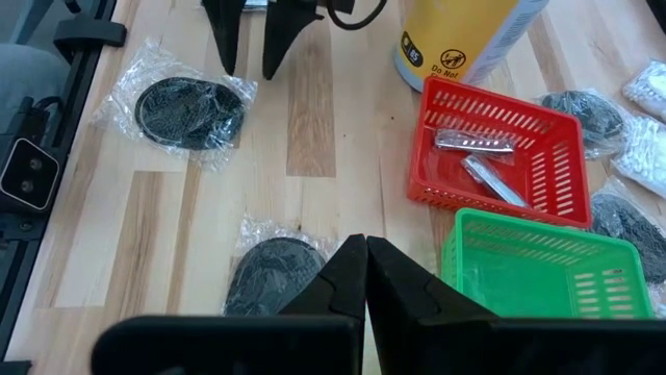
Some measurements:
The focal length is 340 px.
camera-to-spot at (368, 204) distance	31.1 cm
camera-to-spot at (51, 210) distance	26.8 cm
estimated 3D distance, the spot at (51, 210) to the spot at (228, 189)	13.8 cm
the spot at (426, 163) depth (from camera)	33.4 cm
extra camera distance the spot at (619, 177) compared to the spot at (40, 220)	10.5 cm
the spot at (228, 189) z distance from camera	29.7 cm
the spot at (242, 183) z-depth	30.1 cm
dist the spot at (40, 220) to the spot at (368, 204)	26.6 cm
